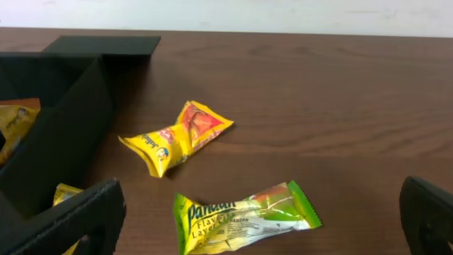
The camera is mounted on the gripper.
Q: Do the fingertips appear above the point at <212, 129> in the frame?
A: No.
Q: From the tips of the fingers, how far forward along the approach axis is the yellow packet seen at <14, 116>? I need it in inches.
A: About 5.3 inches.
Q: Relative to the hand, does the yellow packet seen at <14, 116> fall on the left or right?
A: I'm going with left.
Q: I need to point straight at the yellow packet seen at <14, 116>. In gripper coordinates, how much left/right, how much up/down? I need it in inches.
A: You'd move 8.1 inches to the left and 1.8 inches down.
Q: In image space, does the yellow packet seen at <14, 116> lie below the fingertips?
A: No.
